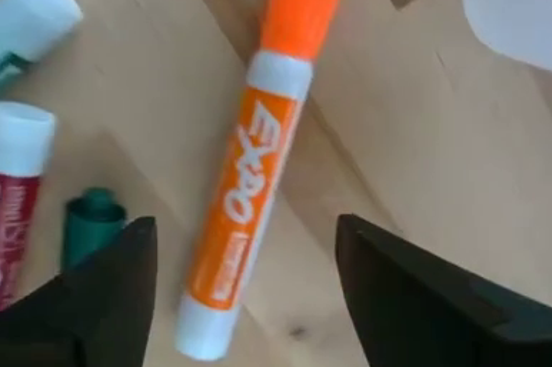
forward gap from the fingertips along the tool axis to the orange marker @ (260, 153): 0.9 inches
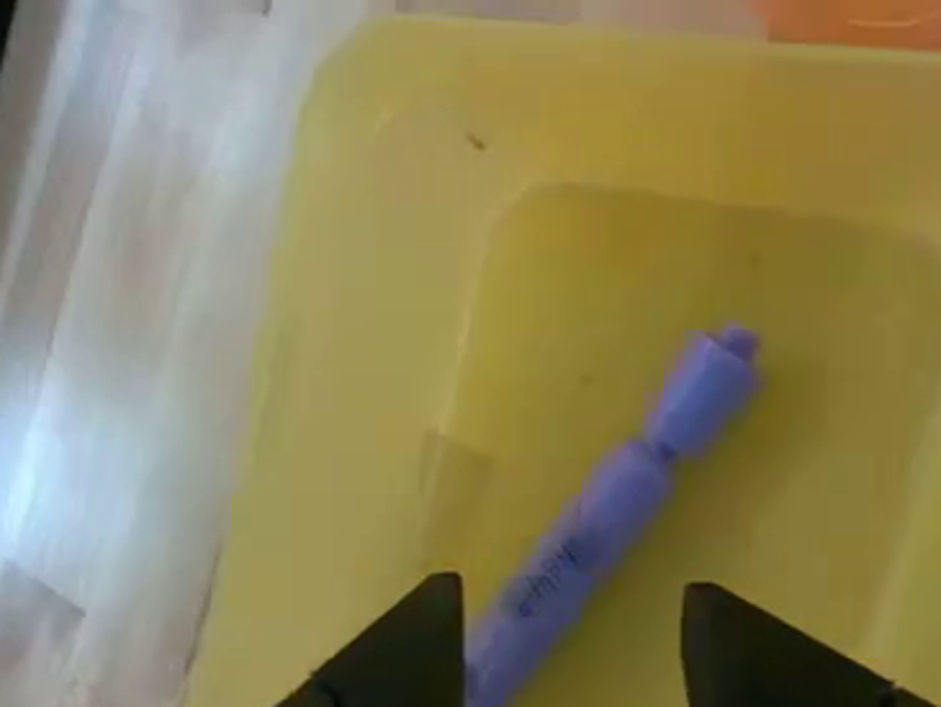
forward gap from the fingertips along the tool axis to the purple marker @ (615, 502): 2.6 inches
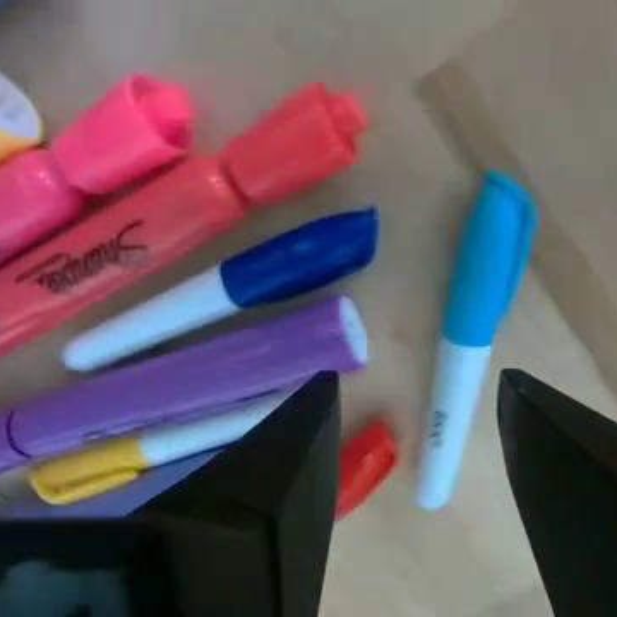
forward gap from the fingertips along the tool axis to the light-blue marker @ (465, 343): 0.9 inches
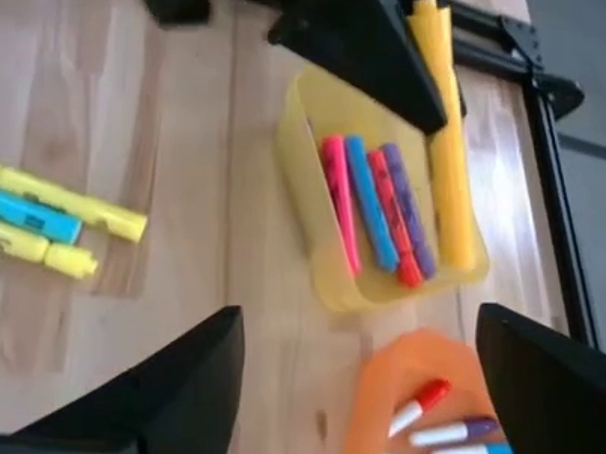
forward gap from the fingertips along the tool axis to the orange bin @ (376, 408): 7.9 inches
